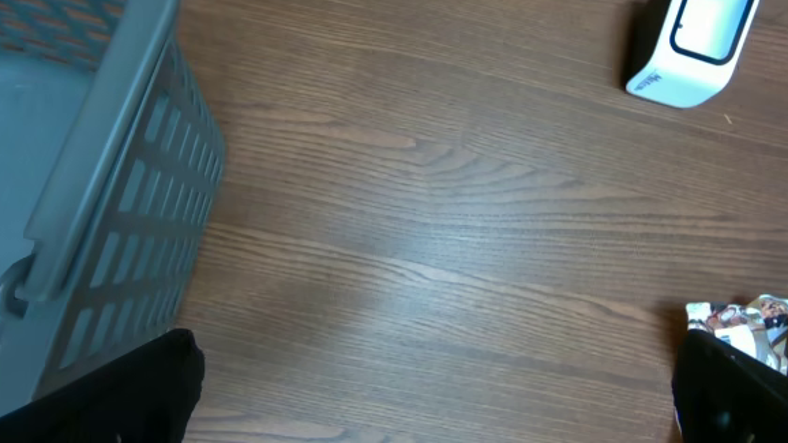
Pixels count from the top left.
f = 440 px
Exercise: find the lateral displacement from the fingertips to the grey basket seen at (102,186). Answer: Left by 11.7 cm
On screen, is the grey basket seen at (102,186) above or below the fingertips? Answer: Above
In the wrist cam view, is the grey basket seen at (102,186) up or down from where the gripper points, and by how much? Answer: Up by 0.4 cm
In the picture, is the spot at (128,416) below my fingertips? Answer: Yes
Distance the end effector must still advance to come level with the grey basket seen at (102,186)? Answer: 7.9 cm
